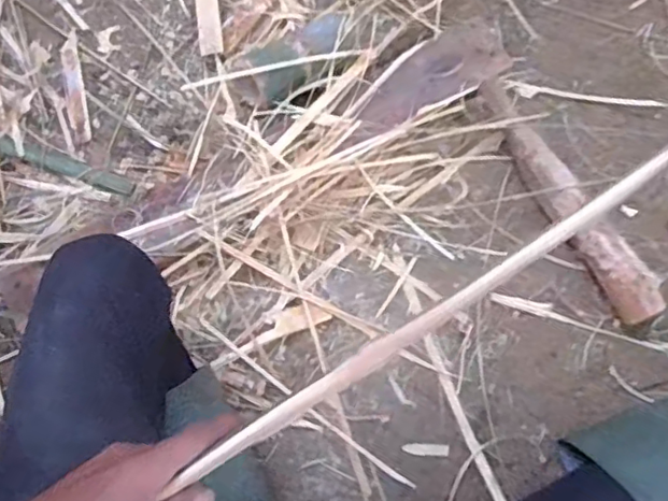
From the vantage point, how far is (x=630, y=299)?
2.789ft

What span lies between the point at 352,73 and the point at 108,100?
1.059 feet

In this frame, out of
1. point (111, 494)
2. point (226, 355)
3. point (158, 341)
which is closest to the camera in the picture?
point (111, 494)

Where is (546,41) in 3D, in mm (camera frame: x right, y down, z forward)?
(287, -294, 988)

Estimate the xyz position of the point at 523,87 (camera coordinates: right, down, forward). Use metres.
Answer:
(0.249, -0.223, 0.957)

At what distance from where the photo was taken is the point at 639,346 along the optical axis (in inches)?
34.14

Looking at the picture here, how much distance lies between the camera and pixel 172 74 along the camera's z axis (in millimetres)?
846

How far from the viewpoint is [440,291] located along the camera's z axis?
83.3 centimetres

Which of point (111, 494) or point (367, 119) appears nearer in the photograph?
point (111, 494)

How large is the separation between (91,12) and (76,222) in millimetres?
315

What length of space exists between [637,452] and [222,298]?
1.625ft

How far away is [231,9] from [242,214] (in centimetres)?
32.2

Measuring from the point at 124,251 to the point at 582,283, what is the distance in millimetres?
583

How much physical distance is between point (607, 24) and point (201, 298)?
707 millimetres

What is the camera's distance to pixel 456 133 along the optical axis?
0.894m

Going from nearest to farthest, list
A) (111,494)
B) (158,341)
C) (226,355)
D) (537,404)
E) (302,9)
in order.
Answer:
(111,494) < (158,341) < (226,355) < (537,404) < (302,9)

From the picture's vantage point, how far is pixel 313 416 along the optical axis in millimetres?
747

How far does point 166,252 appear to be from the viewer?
0.742 meters

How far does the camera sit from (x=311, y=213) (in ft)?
2.663

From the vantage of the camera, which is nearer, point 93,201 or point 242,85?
point 93,201

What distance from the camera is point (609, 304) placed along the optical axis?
87.6 centimetres

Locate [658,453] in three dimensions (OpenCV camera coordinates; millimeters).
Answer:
(347, 225, 785)

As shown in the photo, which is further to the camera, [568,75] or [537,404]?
[568,75]
